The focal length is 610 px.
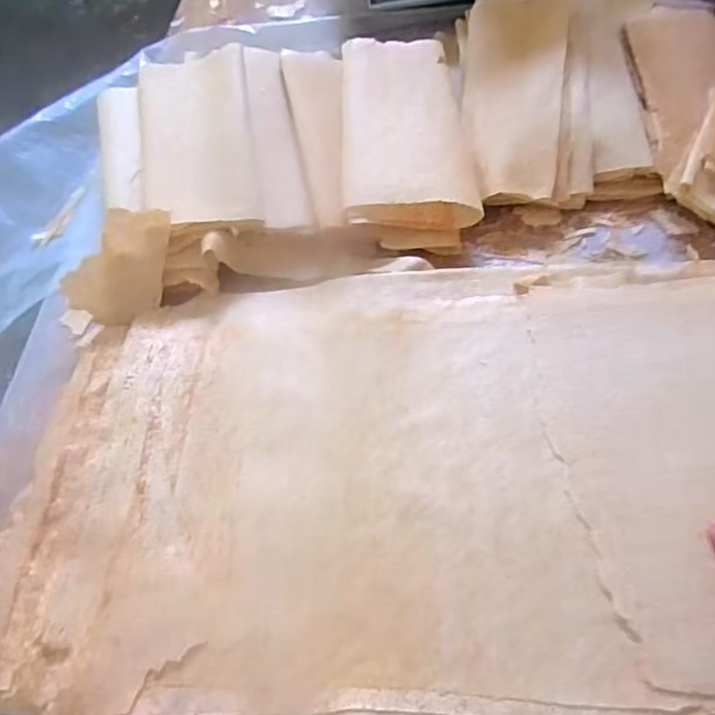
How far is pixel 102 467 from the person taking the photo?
44.1 cm

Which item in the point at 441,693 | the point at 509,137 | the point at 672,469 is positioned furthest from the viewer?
the point at 509,137

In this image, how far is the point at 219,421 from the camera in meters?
0.442

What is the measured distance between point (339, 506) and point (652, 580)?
0.603 ft

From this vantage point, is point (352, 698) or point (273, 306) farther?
point (273, 306)

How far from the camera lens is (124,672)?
0.355 meters

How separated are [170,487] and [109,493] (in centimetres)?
4.6

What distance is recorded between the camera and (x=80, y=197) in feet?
2.185

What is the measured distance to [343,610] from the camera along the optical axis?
35.6 cm

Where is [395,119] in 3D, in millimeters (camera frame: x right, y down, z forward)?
(36, -225, 578)

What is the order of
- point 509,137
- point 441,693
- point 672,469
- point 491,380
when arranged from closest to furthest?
point 441,693, point 672,469, point 491,380, point 509,137

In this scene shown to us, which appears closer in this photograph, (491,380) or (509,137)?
(491,380)

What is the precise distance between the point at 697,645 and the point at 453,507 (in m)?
0.143

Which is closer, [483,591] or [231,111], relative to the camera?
[483,591]

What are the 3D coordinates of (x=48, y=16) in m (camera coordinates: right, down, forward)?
(-0.963, -1.060, 1.909)

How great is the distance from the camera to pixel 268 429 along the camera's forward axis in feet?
1.409

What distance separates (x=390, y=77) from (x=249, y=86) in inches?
5.74

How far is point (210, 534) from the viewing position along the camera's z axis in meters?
0.396

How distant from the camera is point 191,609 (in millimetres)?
371

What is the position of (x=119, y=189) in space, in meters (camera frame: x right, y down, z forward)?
(-0.218, -0.154, 0.561)

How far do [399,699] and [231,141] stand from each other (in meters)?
0.486

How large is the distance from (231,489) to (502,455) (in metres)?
0.180

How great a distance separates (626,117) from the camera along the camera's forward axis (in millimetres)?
571
